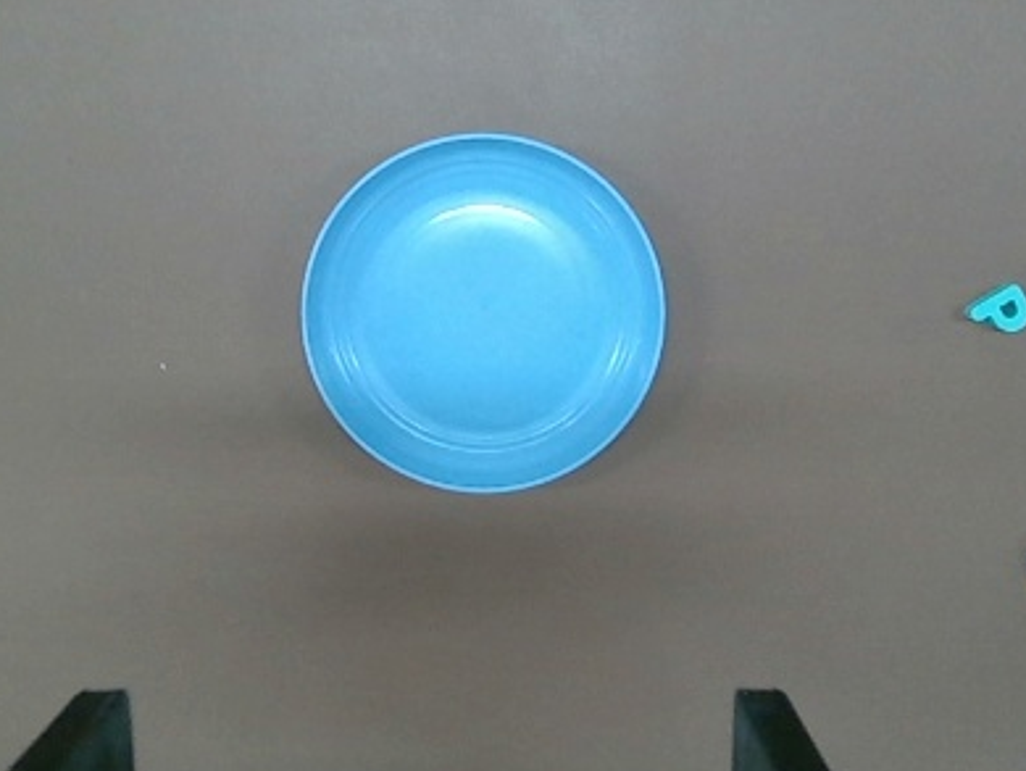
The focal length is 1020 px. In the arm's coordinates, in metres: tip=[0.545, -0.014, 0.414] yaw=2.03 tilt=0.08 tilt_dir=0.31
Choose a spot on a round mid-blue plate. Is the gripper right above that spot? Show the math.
Round mid-blue plate: at (482, 317)
Where the gripper would land: (491, 311)
Offset right in the image ≈ -0.005 m
Offset up in the image ≈ -0.003 m
Image right, in the arm's axes = (cos(yaw), sin(yaw)) = (cos(2.03), sin(2.03)) = (-0.443, 0.896)
Image up, in the arm's axes = (-sin(yaw), cos(yaw)) = (-0.896, -0.443)
Move = offset right × image right + offset up × image up = -0.005 × (-0.443, 0.896) + (-0.003) × (-0.896, -0.443) = (0.005, -0.003) m
Target = tip + move = (0.545, -0.014) + (0.005, -0.003) = (0.550, -0.017) m
Length of the move = √(0.005² + (-0.003)²) = 0.006 m
Lined up (within 0.02 m)? 0.006 < 0.02, so yes
